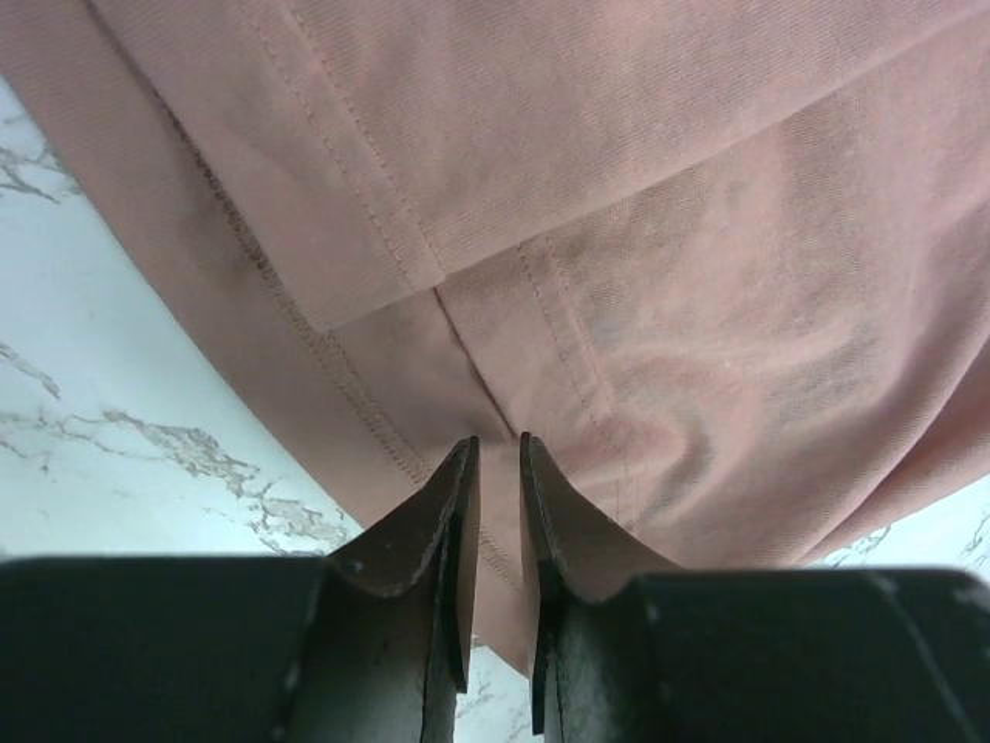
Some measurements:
**Question:** In which lateral direction, left or right, does the cloth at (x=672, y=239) sit relative to the gripper?
**Answer:** From what I can see, right.

**Question:** What's the approach distance from the fingertips to the cloth?
**Answer:** It's 2.6 cm.

